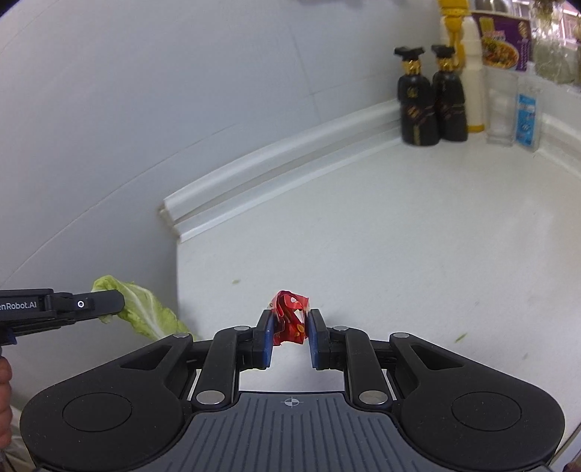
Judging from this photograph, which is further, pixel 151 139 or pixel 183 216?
pixel 183 216

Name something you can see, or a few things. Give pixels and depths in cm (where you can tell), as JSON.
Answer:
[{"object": "blue label", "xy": [526, 120]}, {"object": "purple carton", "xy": [504, 40]}, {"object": "crumpled red wrapper", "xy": [290, 320], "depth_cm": 13.1}, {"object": "counter", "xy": [404, 260], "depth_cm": 23.6}, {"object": "yellow-capped white bottle", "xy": [467, 66], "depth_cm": 29.3}]

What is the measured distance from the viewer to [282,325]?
131mm

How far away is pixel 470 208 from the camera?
0.25 m

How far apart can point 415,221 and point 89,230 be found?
43.8cm

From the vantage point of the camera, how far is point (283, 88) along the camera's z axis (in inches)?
13.06

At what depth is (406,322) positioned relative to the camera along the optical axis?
0.19m

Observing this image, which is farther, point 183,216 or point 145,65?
point 183,216

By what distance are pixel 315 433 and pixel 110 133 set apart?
38.1 cm

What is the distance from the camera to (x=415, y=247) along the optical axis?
24.2cm

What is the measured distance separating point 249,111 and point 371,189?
185 millimetres

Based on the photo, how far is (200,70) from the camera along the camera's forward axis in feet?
0.94

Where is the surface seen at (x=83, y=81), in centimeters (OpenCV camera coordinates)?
(-25.8, -19.6, 23.6)

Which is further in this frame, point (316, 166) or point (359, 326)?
point (316, 166)

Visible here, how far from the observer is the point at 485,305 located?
0.574ft

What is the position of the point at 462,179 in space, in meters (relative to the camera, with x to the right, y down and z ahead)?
(0.209, -0.071, 0.290)

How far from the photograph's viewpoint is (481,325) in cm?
16.5

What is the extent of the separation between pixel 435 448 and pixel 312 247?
25.1 centimetres
